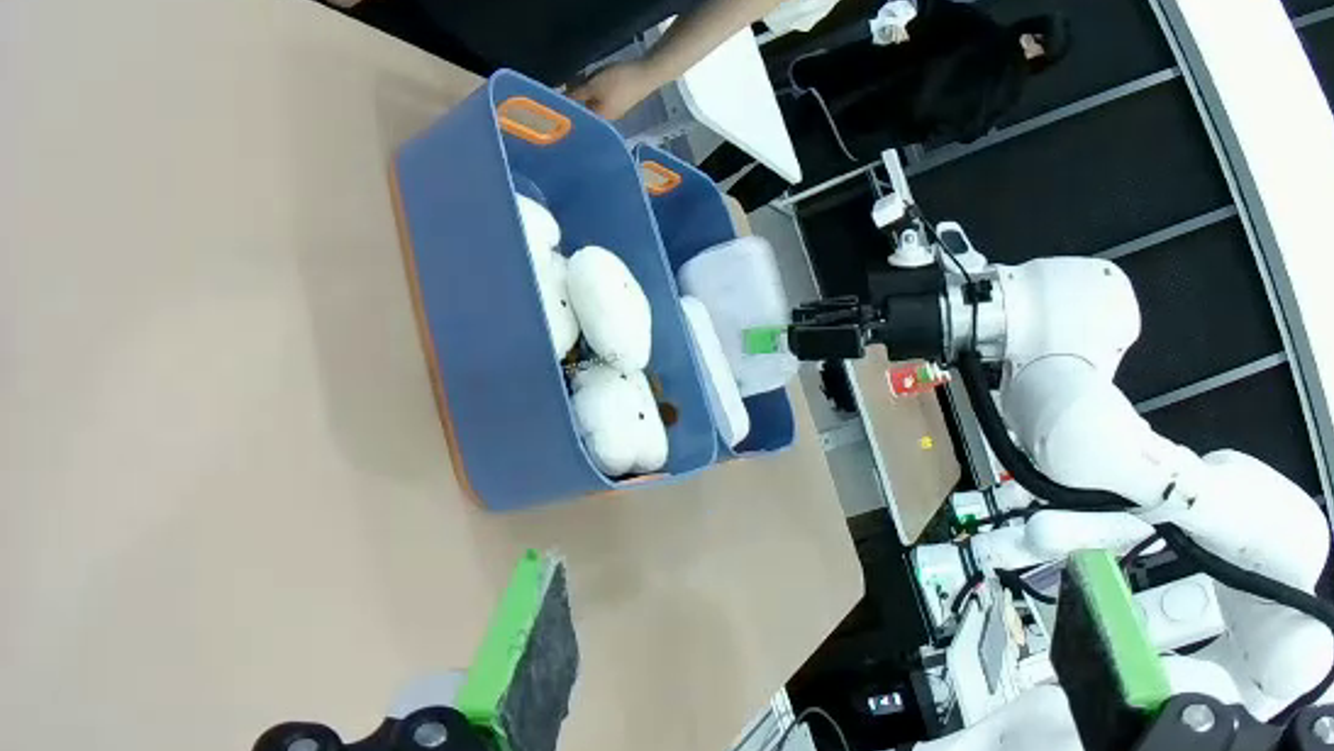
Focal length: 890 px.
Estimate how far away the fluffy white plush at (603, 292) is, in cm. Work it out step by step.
Physical span ≈ 9.8 cm
Edge pixels: (582, 249), (642, 369)
Apparent span = √((642 - 582)² + (369 - 249)²) = 134 px
Depth = focal length × physical span / apparent span = 890 × 9.8 / 134 = 65.1 cm
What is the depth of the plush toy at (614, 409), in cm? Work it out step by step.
Physical span ≈ 8.3 cm
Edge pixels: (599, 363), (636, 472)
Apparent span = √((636 - 599)² + (472 - 363)²) = 115 px
Depth = focal length × physical span / apparent span = 890 × 8.3 / 115 = 64.2 cm
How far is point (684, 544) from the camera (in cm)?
75.3
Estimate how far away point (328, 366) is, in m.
0.438
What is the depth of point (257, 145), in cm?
42.7
